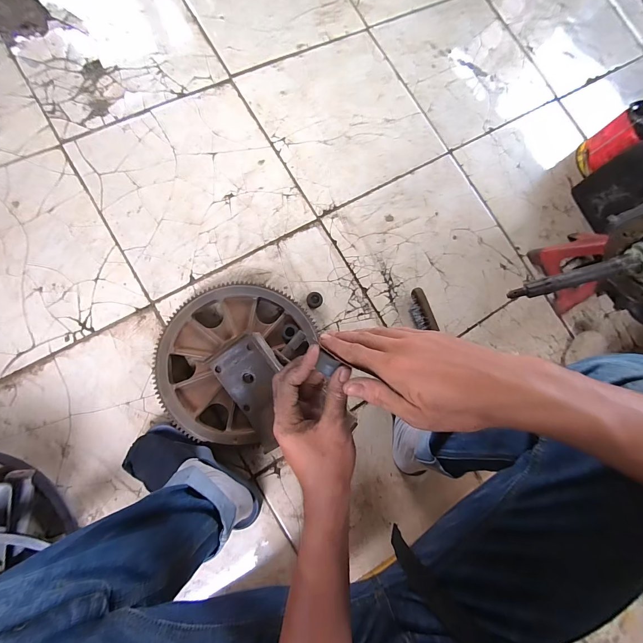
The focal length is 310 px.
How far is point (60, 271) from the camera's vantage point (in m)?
0.646

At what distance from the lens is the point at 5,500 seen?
18.78 inches

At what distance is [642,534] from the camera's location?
0.825 feet

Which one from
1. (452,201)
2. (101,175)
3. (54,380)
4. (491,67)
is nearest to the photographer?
(54,380)

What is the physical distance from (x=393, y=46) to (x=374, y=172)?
1.233 feet

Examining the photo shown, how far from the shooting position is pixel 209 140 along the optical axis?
0.733 meters

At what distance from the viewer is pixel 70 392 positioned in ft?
2.001

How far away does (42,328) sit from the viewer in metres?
0.624

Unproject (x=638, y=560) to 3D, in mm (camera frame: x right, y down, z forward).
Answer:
(270, 204, 257)

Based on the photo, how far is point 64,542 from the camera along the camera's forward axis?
283mm

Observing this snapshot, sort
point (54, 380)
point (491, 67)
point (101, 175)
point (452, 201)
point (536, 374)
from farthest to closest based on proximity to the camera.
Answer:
point (491, 67) → point (452, 201) → point (101, 175) → point (54, 380) → point (536, 374)

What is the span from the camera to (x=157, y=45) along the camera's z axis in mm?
745

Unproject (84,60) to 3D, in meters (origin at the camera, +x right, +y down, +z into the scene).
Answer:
(-0.528, -0.581, 0.725)

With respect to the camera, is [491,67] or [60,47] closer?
[60,47]

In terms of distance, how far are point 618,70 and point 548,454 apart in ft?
4.376

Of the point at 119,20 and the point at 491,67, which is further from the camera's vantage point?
the point at 491,67

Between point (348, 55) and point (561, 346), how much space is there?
0.911m

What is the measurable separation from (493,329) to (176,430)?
730 mm

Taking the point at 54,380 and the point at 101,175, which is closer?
the point at 54,380

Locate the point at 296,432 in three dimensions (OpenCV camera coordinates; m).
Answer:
(-0.021, 0.097, 0.270)

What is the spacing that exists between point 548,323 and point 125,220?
1014 millimetres

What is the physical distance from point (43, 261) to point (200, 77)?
54.2 centimetres

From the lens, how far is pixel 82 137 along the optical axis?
699mm
